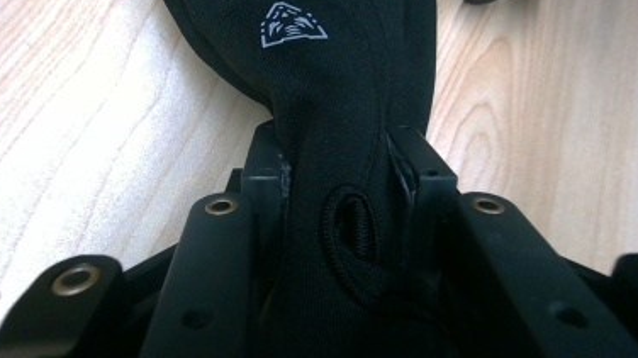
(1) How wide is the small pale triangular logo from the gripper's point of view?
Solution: Around 0.6 inches.
